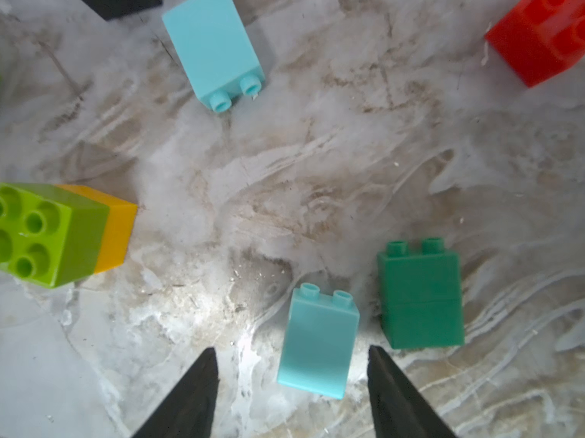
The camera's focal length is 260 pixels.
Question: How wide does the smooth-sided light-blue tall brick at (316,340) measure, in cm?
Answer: 3.1 cm.

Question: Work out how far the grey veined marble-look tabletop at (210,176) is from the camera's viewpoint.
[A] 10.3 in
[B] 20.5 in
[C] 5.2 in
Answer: [C] 5.2 in

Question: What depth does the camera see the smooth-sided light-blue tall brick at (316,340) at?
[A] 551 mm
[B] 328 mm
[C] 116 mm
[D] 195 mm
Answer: [C] 116 mm

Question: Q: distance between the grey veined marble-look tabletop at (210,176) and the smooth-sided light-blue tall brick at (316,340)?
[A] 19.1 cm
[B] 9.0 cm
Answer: [B] 9.0 cm

